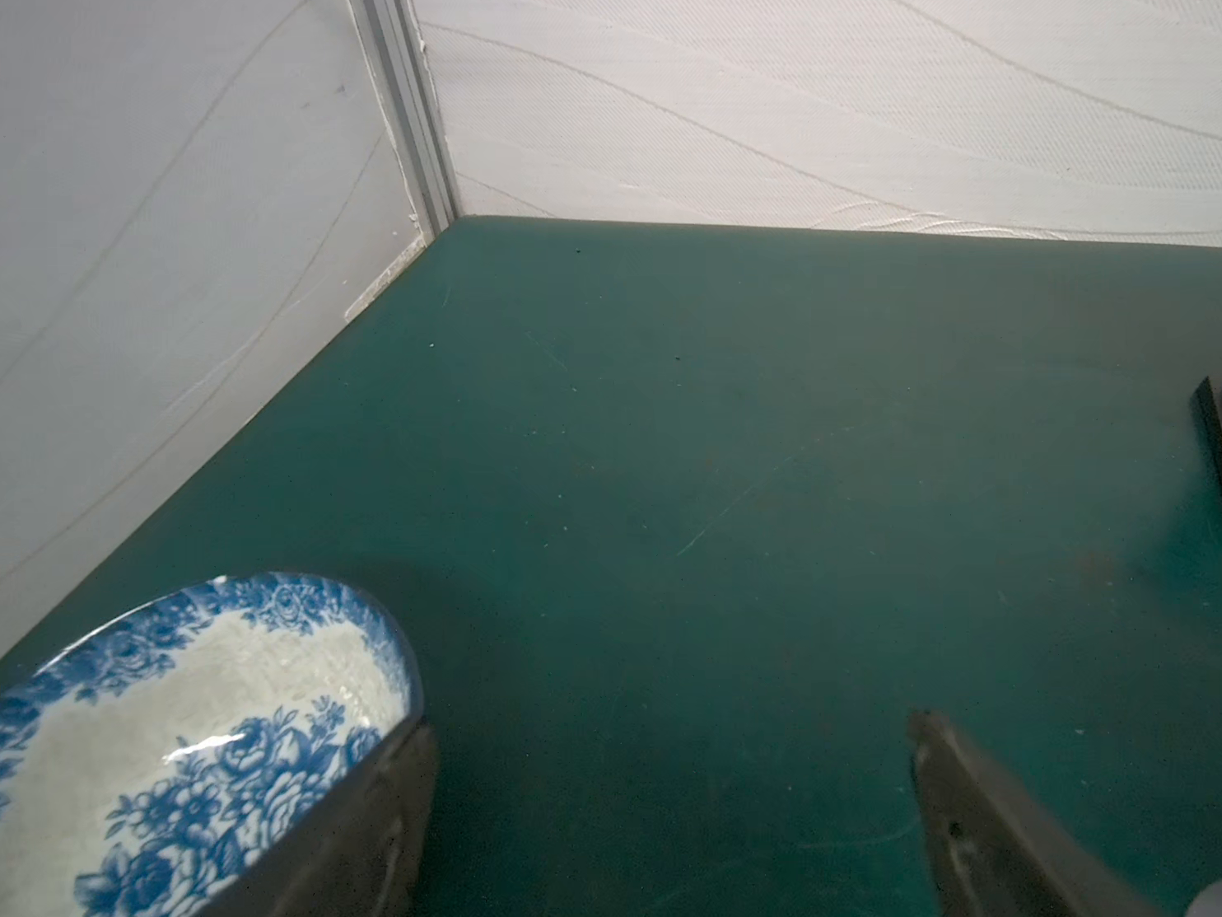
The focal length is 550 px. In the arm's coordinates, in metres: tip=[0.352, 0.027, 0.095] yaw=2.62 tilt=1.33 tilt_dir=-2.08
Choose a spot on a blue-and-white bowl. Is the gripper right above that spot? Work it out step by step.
Blue-and-white bowl: at (138, 769)
Spot straight below the gripper: (676, 895)
Gap right in the image ≈ -0.151 m
Gap up in the image ≈ 0.024 m
Image right, in the arm's axes = (cos(yaw), sin(yaw)) = (cos(2.62), sin(2.62)) = (-0.867, 0.498)
Image up, in the arm's axes = (-sin(yaw), cos(yaw)) = (-0.498, -0.867)
Move = gap right · image right + gap up · image up = -0.151 · (-0.867, 0.498) + 0.024 · (-0.498, -0.867) = (0.119, -0.096) m
Target = tip + move = (0.352, 0.027) + (0.119, -0.096) = (0.471, -0.069) m
Distance to move = √(0.119² + (-0.096)²) = 0.153 m
Lined up (within 0.02 m)? 0.153 ≥ 0.02, so no
